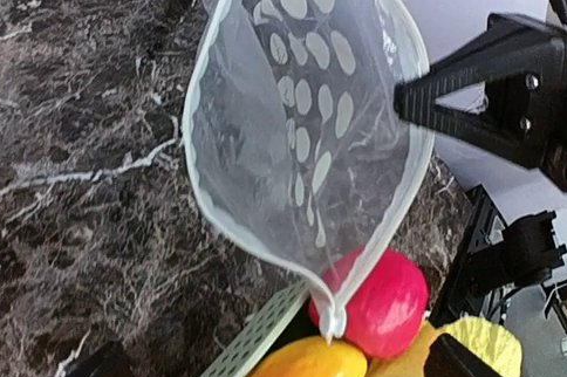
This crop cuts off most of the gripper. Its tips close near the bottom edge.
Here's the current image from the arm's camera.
1. Does the pink fruit appear on the left or right relative to the tool tip? Reply in plain English.
Right, I think.
2. How far from the camera would you say the pink fruit is? Reply in plain English.
About 0.219m.
